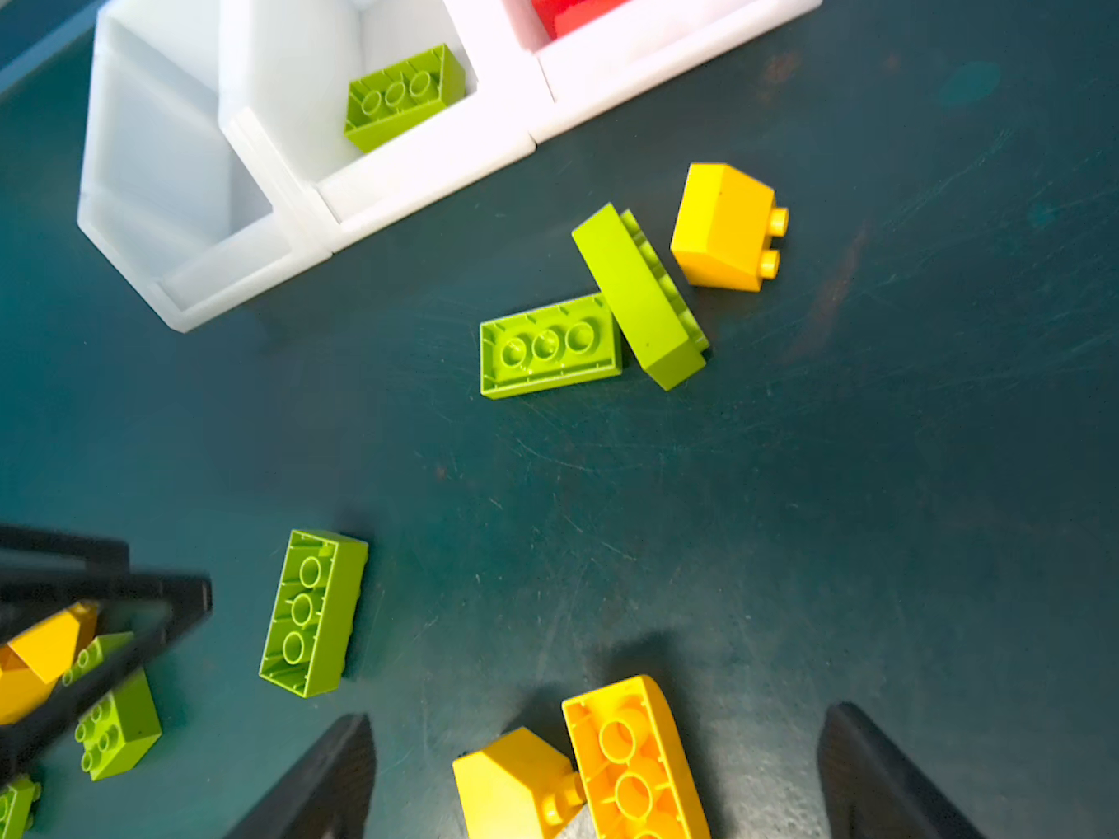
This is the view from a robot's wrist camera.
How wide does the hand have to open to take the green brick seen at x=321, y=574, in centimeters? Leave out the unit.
3.8

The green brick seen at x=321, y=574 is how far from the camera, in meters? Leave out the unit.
0.258

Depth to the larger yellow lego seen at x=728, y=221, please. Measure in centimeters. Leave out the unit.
20.2

